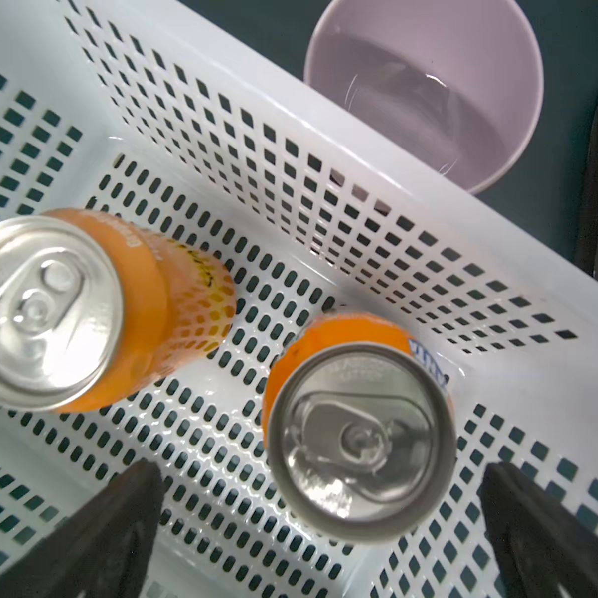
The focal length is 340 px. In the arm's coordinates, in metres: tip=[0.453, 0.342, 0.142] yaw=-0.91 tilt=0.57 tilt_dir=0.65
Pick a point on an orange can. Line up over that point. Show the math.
Orange can: at (83, 304)
Spot straight below the gripper: (315, 482)
Error right in the image ≈ -0.071 m
Error up in the image ≈ 0.047 m
Image right, in the arm's axes = (cos(yaw), sin(yaw)) = (cos(-0.91), sin(-0.91)) = (0.614, -0.790)
Image up, in the arm's axes = (-sin(yaw), cos(yaw)) = (0.790, 0.614)
Move = error right · image right + error up · image up = -0.071 · (0.614, -0.790) + 0.047 · (0.790, 0.614) = (-0.006, 0.085) m
New position = tip + move = (0.453, 0.342) + (-0.006, 0.085) = (0.447, 0.427) m
Distance to move = √((-0.006)² + 0.085²) = 0.085 m
Lined up already (within 0.02 m)? 0.085 ≥ 0.02, so no
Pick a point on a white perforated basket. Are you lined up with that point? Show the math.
White perforated basket: at (4, 108)
Spot straight below the gripper: (315, 482)
Error right in the image ≈ -0.150 m
Error up in the image ≈ 0.137 m
Image right, in the arm's axes = (cos(yaw), sin(yaw)) = (cos(-0.91), sin(-0.91)) = (0.614, -0.790)
Image up, in the arm's axes = (-sin(yaw), cos(yaw)) = (0.790, 0.614)
Move = error right · image right + error up · image up = -0.150 · (0.614, -0.790) + 0.137 · (0.790, 0.614) = (0.016, 0.203) m
New position = tip + move = (0.453, 0.342) + (0.016, 0.203) = (0.469, 0.545) m
Distance to move = √(0.016² + 0.203²) = 0.204 m
Lined up (within 0.02 m)? 0.204 ≥ 0.02, so no
